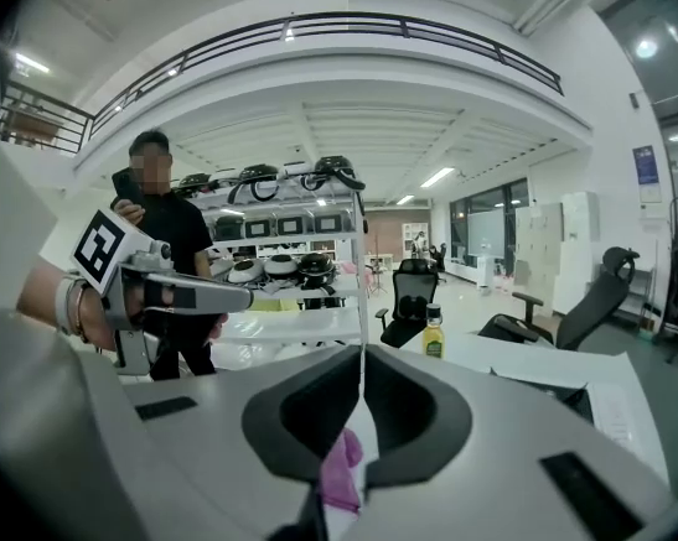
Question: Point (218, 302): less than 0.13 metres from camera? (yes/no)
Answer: No

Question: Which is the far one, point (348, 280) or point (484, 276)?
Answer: Point (484, 276)

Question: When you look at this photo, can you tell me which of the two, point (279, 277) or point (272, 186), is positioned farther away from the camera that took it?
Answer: Point (279, 277)

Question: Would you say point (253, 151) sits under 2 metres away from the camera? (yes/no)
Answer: No

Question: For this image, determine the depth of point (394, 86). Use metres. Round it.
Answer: 1.0 metres

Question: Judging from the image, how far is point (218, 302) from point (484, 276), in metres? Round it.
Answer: 4.8 metres

